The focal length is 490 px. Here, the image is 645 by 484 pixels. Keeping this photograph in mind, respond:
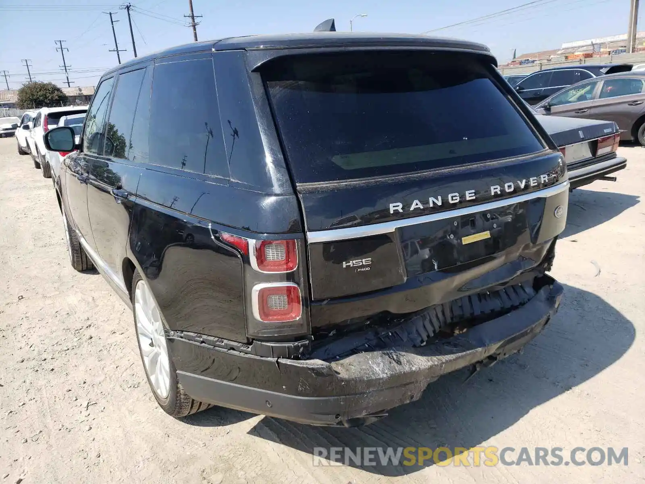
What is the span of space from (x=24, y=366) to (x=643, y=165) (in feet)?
31.0

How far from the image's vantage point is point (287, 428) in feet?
9.04

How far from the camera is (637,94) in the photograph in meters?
9.73

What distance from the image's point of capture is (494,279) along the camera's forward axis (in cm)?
245

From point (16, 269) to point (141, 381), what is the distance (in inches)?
138

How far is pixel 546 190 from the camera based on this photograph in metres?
2.55

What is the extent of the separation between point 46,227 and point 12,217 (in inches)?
52.2

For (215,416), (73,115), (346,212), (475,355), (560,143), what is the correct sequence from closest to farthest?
(346,212), (475,355), (215,416), (560,143), (73,115)

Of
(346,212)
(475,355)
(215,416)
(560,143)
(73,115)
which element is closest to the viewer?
(346,212)

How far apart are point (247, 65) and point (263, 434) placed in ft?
6.30

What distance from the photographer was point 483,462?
2.42 metres

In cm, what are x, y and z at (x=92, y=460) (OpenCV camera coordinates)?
(-122, 116, 261)

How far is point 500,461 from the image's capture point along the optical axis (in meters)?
2.42

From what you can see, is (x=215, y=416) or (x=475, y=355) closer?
(x=475, y=355)

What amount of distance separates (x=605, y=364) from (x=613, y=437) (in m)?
0.72

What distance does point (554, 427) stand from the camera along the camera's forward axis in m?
2.62

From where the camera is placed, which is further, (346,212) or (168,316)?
(168,316)

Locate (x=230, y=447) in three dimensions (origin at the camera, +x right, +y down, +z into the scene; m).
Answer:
(-0.49, 1.10, 2.64)

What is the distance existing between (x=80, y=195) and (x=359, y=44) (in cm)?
295

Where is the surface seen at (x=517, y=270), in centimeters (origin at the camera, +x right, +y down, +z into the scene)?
(101, 15, 255)

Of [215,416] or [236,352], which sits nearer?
[236,352]

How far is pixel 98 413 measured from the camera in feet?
9.84

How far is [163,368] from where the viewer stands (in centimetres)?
280
